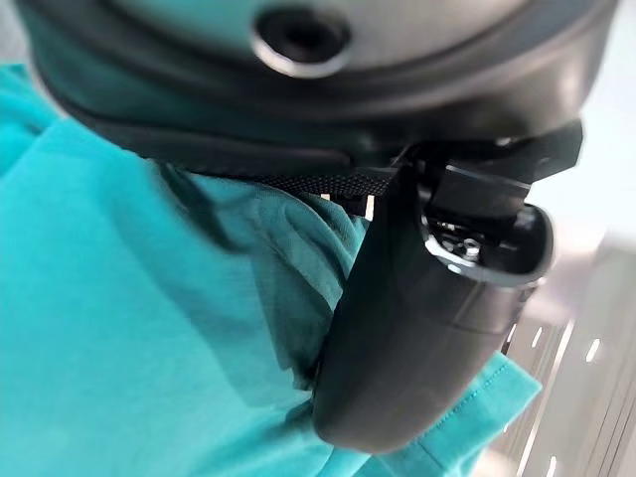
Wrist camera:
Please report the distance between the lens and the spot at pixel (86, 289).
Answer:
~0.089 metres
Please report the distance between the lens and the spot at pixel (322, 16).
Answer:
~0.062 metres
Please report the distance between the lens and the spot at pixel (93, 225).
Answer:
~0.092 metres
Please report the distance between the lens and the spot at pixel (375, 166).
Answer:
~0.073 metres
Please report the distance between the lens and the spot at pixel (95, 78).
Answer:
~0.056 metres
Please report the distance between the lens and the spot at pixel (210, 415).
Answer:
~0.095 metres
